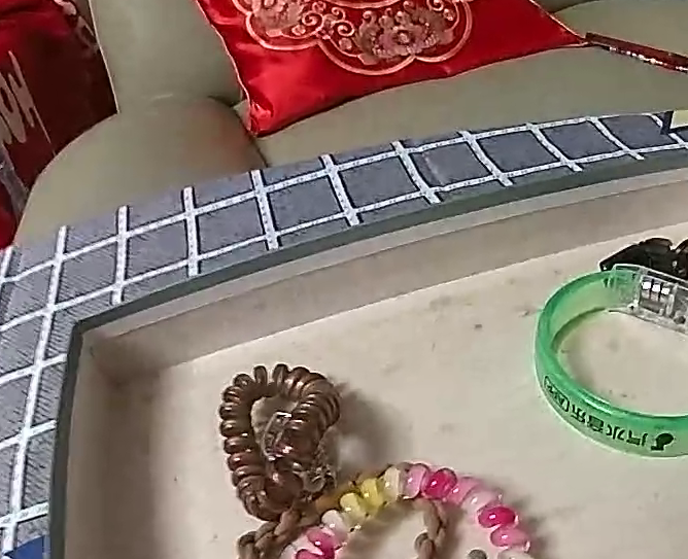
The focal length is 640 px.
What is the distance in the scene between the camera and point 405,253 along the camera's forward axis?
9.29 inches

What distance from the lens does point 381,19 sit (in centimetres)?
70.9

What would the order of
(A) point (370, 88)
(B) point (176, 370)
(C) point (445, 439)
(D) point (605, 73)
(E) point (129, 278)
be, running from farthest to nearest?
(A) point (370, 88) > (D) point (605, 73) > (E) point (129, 278) > (B) point (176, 370) > (C) point (445, 439)

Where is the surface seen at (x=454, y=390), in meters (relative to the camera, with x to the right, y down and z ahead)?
(0.036, 0.035, 0.200)

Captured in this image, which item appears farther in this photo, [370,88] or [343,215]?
[370,88]

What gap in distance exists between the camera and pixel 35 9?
3.628 ft

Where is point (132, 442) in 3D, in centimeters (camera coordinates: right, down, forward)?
(-7.4, 5.4, 20.7)

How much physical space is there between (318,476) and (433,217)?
0.11 m

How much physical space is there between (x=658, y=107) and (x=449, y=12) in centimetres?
28.7

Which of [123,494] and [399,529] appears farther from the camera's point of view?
[123,494]

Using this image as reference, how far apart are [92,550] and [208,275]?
0.338 feet

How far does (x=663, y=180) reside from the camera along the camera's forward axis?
0.24 meters

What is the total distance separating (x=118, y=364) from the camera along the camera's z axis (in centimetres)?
22.7

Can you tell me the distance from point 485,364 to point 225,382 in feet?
0.30

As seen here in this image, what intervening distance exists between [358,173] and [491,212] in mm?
118

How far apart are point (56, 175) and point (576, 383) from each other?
0.55m

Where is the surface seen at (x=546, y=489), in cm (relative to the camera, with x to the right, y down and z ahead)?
(5.7, 5.8, 16.5)

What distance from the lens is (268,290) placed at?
23.1 centimetres

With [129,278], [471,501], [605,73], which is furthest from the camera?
[605,73]

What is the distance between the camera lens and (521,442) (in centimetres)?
17.9

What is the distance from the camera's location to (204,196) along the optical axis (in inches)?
13.75

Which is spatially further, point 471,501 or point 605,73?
point 605,73

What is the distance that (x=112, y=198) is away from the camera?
50.1cm
